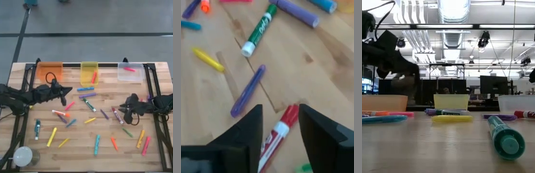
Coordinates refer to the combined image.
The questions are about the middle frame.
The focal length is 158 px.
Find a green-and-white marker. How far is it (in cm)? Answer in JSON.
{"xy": [258, 29], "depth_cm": 26.6}
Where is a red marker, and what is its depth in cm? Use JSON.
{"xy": [278, 132], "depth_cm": 18.1}
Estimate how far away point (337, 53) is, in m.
0.23
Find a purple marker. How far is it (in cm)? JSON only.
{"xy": [247, 89], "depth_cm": 22.2}
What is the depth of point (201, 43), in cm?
29.8
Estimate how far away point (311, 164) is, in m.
0.09
